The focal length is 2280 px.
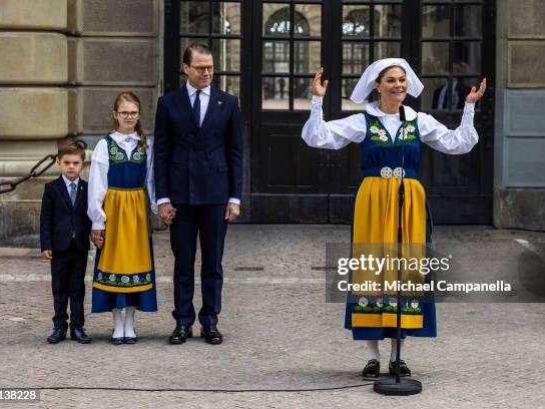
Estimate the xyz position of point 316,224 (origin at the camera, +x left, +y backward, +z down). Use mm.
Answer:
(-475, -24824, 213)

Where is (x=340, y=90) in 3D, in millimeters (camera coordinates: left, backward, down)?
(-732, -24635, -1231)

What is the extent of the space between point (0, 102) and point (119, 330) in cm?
761

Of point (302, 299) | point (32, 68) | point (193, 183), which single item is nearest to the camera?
point (193, 183)

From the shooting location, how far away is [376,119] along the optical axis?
13.0 meters

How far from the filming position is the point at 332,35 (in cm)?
2453

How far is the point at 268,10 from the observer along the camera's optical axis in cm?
2452

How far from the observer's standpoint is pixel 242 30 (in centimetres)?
2447

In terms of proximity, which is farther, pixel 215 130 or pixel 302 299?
pixel 302 299

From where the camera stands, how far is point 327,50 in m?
24.5

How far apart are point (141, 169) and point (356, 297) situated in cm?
247

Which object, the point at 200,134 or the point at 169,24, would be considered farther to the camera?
the point at 169,24

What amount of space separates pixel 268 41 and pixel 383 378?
12.0 m

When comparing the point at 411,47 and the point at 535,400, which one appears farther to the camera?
the point at 411,47

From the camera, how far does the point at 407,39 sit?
965 inches

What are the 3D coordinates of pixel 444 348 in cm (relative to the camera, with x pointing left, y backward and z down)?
(-110, -1454, 92)

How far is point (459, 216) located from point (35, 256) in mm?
5599

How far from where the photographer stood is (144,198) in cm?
1497

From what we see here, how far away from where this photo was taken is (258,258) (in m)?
21.3

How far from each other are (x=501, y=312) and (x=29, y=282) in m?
4.14

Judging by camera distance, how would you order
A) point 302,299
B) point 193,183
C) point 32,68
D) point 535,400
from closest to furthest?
point 535,400 < point 193,183 < point 302,299 < point 32,68

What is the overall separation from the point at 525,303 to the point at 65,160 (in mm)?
4345

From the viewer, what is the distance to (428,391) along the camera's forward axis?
41.0 feet
